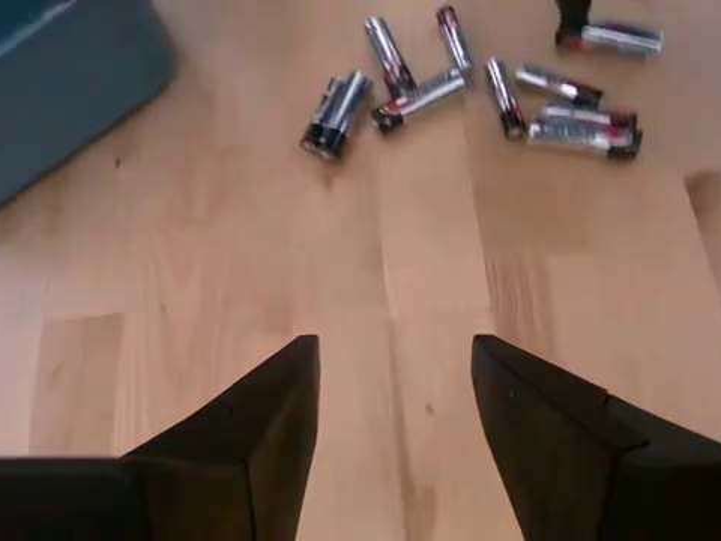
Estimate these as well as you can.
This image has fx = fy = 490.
- camera depth of point (685, 108) (meters): 0.23
- the loose batteries near (505, 99) camera depth (meters): 0.24
- viewer distance to point (250, 59) (meters): 0.29
